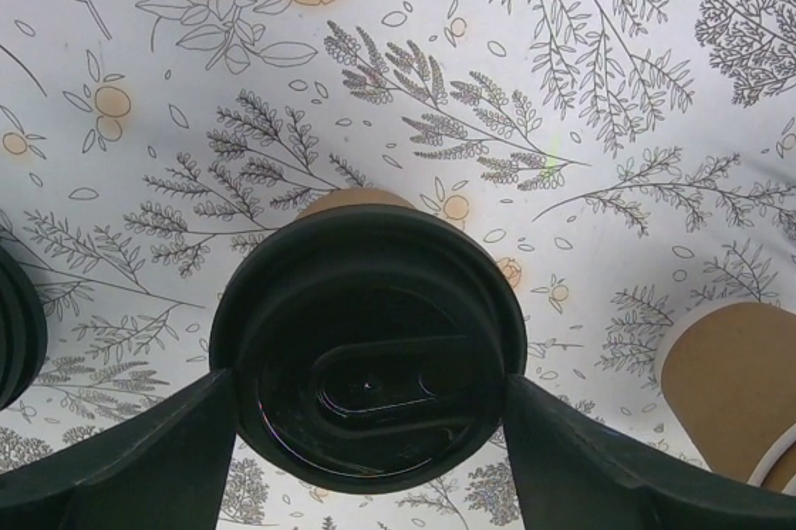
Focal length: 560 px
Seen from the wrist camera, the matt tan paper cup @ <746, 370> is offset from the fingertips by 5.7 inches to the right.
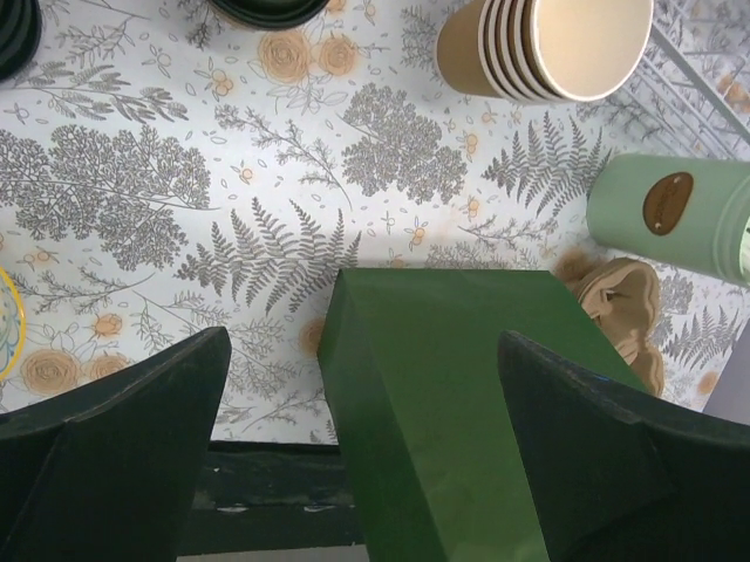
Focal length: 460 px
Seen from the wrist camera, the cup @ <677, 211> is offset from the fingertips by 10.8 inches to the right.
